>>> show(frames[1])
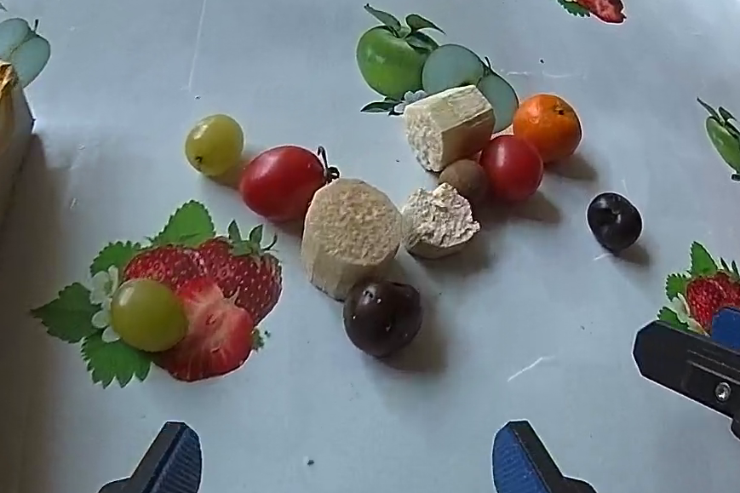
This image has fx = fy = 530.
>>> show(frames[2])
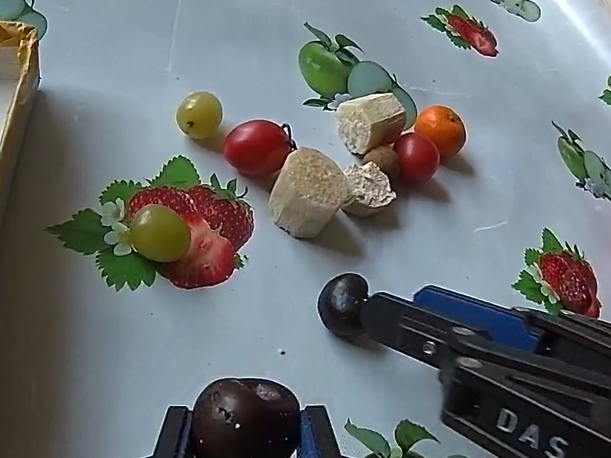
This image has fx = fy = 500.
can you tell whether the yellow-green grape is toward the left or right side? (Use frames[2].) left
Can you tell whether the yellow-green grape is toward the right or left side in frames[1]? left
